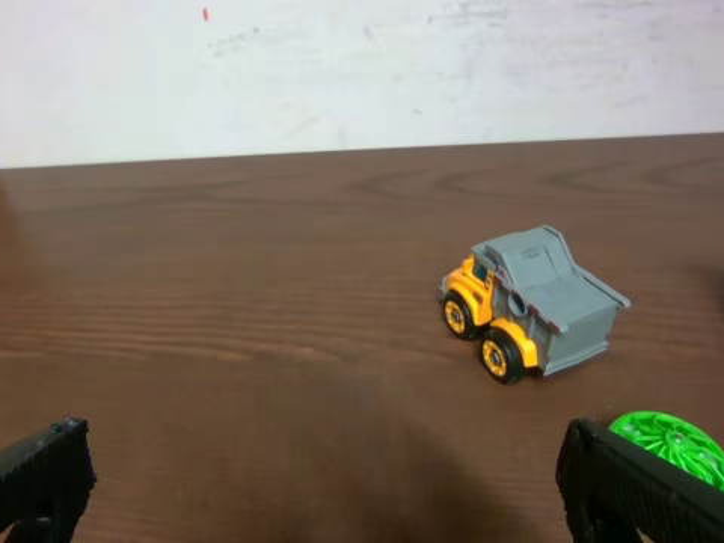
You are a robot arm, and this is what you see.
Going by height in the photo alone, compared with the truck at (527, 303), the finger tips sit lower.
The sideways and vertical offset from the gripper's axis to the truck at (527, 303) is 11.5 centimetres right and 6.1 centimetres down.
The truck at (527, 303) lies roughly 20.7 centimetres from the fingertips.
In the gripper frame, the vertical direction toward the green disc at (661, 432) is down.
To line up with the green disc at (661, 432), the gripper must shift right.
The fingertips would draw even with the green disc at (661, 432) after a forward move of 10.8 centimetres.
